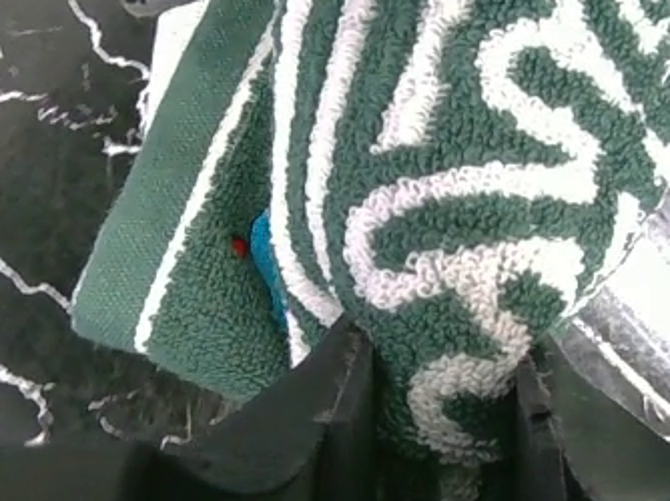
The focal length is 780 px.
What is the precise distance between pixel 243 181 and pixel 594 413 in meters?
0.100

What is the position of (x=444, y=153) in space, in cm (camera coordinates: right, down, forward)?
(1.6, -1.4, 11.2)

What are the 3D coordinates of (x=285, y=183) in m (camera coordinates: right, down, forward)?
(-0.008, -0.012, 0.140)

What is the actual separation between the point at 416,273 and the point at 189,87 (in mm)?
86

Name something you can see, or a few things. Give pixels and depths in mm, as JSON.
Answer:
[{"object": "towel", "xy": [498, 105], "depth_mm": 111}]

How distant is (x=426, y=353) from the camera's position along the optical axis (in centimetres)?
11.3

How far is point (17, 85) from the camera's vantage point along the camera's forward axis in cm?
20.0

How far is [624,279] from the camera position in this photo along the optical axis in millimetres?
178

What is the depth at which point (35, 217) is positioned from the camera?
20.1cm

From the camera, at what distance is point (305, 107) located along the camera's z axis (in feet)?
0.433

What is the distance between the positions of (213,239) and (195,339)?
0.021 meters

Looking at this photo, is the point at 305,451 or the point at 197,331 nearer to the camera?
the point at 305,451

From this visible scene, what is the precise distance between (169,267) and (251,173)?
0.026 metres

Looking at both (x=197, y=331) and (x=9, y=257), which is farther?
(x=9, y=257)

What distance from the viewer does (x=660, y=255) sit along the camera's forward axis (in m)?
0.177

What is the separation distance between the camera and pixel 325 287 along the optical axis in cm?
13.2

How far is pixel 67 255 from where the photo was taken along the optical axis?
0.200 meters

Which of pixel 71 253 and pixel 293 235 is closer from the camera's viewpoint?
pixel 293 235
